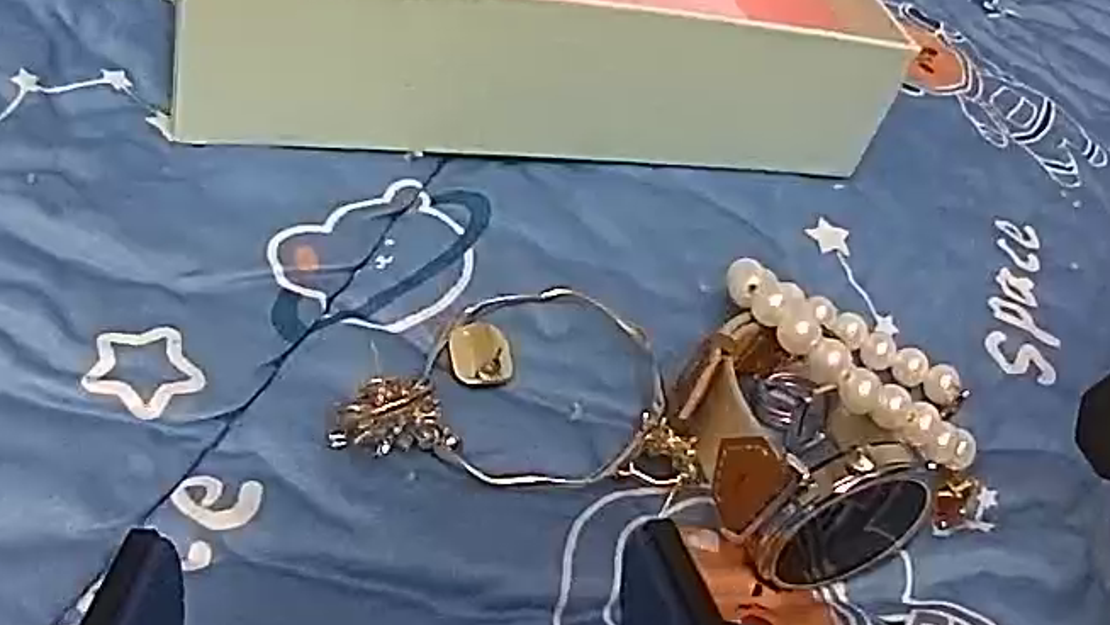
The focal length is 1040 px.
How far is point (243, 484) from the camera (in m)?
0.18
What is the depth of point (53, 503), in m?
0.17
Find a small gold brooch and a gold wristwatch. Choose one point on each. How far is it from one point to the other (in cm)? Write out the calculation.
Small gold brooch: pixel (392, 415), depth ≈ 20.3 cm
Gold wristwatch: pixel (851, 517), depth ≈ 18.5 cm
Offset in the image plane ≈ 9.1 cm
Depth offset = 20.3 − 18.5 = 1.8 cm
Total distance = √(offset in the image plane² + depth offset²) = √(9.1² + 1.8²) = 9.3 cm
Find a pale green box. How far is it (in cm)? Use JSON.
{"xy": [511, 65], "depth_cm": 24.8}
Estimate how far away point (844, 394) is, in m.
0.21
